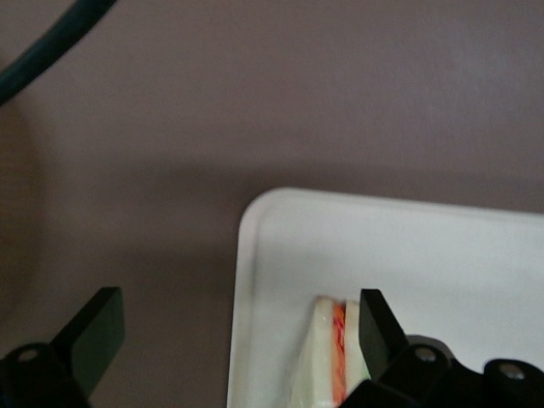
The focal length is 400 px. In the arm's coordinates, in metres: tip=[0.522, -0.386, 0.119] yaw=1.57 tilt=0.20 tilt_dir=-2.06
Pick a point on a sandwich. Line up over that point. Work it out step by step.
Sandwich: at (332, 351)
Where the gripper would land: (285, 227)
Gap right in the image ≈ 0.032 m
Gap up in the image ≈ -0.083 m
Image right, in the arm's axes = (cos(yaw), sin(yaw)) = (cos(1.57), sin(1.57)) = (0.001, 1.000)
Image up, in the arm's axes = (-sin(yaw), cos(yaw)) = (-1.000, 0.001)
Move = gap right · image right + gap up · image up = 0.032 · (0.001, 1.000) + (-0.083) · (-1.000, 0.001) = (0.083, 0.032) m
New position = tip + move = (0.522, -0.386) + (0.083, 0.032) = (0.605, -0.354) m
Distance to move = √(0.083² + 0.032²) = 0.089 m
Lined up before moving (within 0.02 m)? 0.089 ≥ 0.02, so no
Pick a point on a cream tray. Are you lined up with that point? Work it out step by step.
Cream tray: at (438, 254)
Where the gripper would land: (285, 227)
Gap right in the image ≈ 0.102 m
Gap up in the image ≈ -0.016 m
Image right, in the arm's axes = (cos(yaw), sin(yaw)) = (cos(1.57), sin(1.57)) = (0.001, 1.000)
Image up, in the arm's axes = (-sin(yaw), cos(yaw)) = (-1.000, 0.001)
Move = gap right · image right + gap up · image up = 0.102 · (0.001, 1.000) + (-0.016) · (-1.000, 0.001) = (0.016, 0.102) m
New position = tip + move = (0.522, -0.386) + (0.016, 0.102) = (0.538, -0.284) m
Distance to move = √(0.016² + 0.102²) = 0.103 m
Lined up (within 0.02 m)? 0.103 ≥ 0.02, so no
